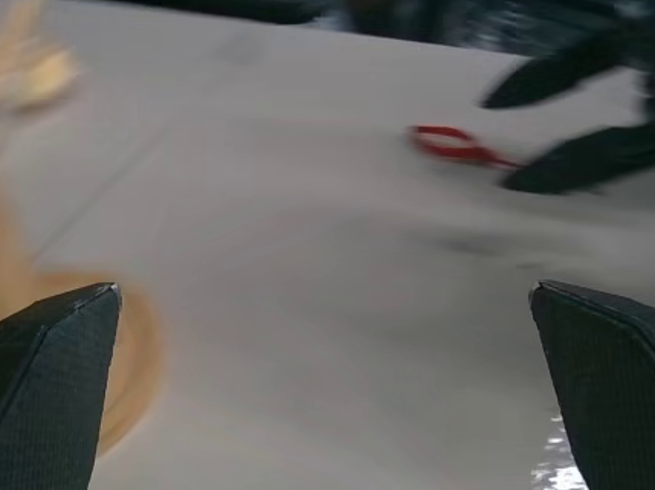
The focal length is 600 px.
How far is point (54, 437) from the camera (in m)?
0.073
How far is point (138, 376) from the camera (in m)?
0.299
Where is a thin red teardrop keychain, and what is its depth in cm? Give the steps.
Position in the image: (454, 142)
Endpoints: (410, 134), (503, 156)
Apparent size = sqrt((503 - 410)^2 + (156 - 134)^2) = 96 px
Actual size: about 7.2 cm
Depth = focal length * actual size / apparent size = 600 * 7.2 / 96 = 45.0 cm
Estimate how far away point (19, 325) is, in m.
0.077
